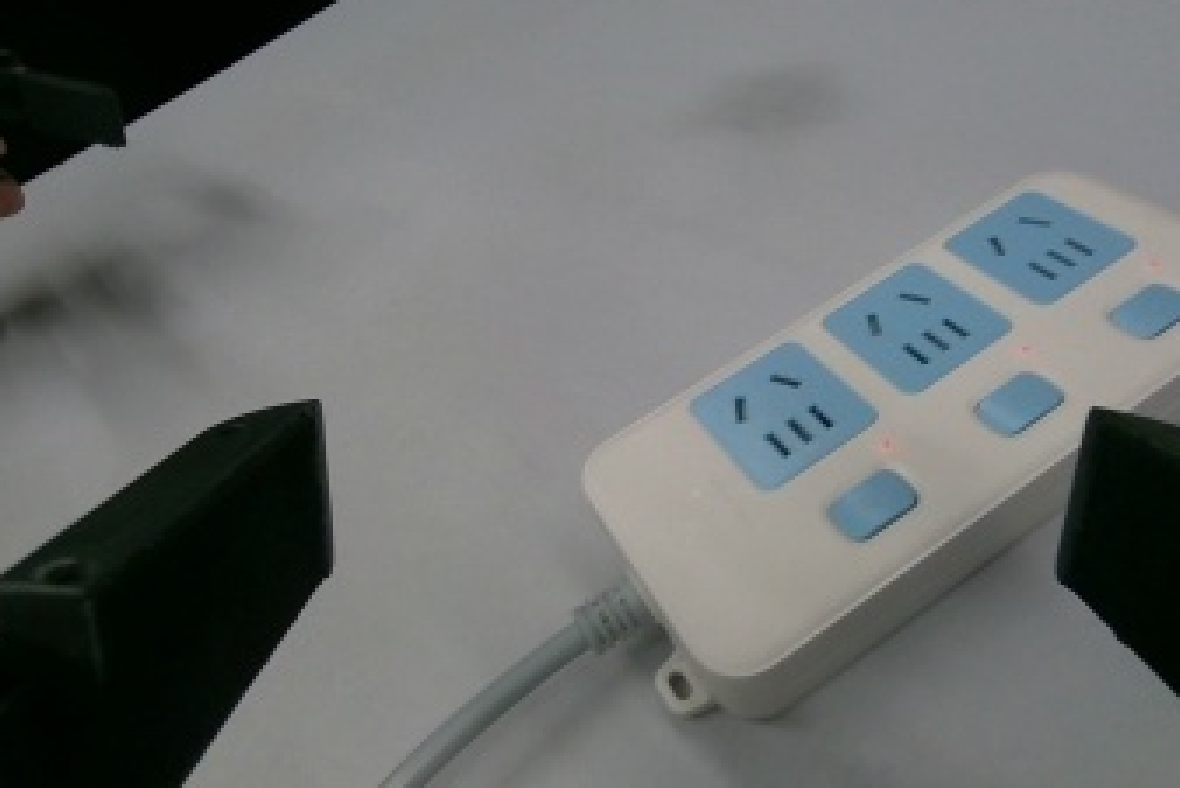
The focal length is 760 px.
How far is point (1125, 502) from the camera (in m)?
0.081
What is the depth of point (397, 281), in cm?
31.3
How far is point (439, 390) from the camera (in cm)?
26.5
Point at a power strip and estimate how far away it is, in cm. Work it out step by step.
Location: (943, 422)
Endpoints: (729, 366), (902, 625)
Apparent size = √((902 - 729)² + (625 - 366)²) = 311 px
Physical size ≈ 7.3 cm
Distance from the camera = focal length × physical size / apparent size = 760 × 7.3 / 311 = 17.8 cm
